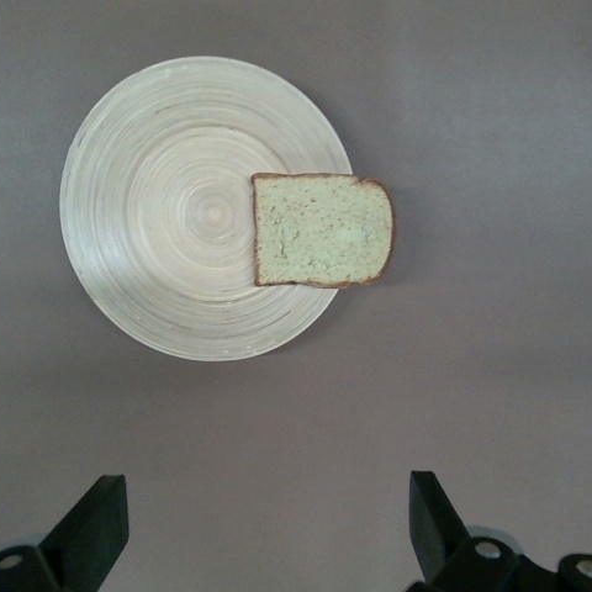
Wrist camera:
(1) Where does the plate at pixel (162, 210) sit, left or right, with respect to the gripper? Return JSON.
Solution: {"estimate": "left"}
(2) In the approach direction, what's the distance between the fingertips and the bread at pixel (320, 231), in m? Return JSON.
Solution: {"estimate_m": 0.318}
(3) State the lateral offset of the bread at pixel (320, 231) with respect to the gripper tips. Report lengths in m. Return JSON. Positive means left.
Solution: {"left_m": -0.028}
